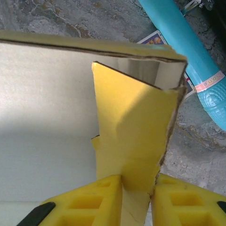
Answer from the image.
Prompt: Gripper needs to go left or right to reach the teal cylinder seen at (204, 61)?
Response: right

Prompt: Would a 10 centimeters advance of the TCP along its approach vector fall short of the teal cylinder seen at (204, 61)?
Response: yes

